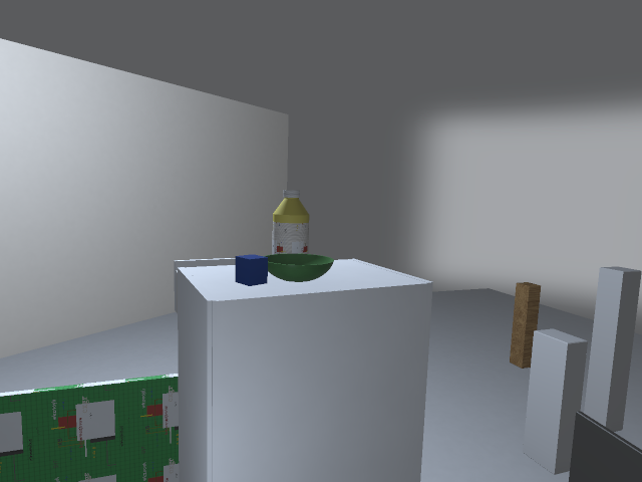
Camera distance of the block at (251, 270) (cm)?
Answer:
62.1cm.
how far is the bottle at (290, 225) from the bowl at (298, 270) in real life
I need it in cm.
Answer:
13.4cm.
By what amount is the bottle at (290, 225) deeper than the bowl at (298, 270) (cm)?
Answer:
11.2cm.
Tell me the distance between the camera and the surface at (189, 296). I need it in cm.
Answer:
64.7cm.
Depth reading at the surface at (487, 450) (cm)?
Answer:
244.3cm.
